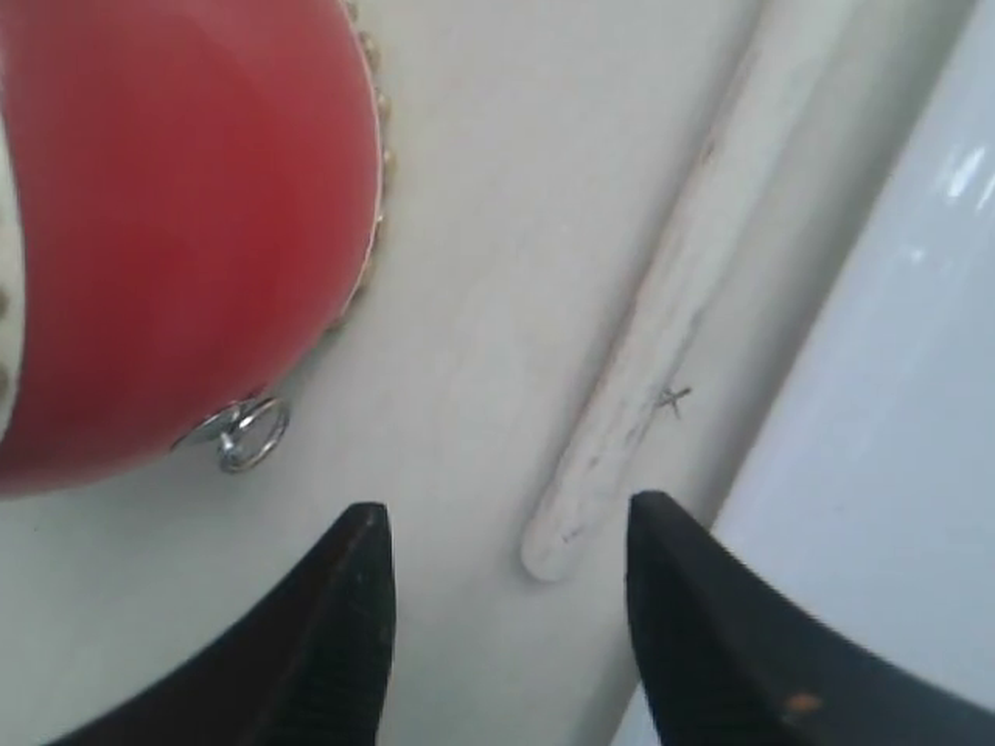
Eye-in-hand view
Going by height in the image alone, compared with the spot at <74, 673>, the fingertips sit higher.
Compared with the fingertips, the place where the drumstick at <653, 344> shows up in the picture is higher.
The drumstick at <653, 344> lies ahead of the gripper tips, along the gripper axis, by 5 cm.
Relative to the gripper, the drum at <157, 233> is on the left.
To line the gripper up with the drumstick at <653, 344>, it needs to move 3 cm to the right.
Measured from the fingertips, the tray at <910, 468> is 8 cm away.
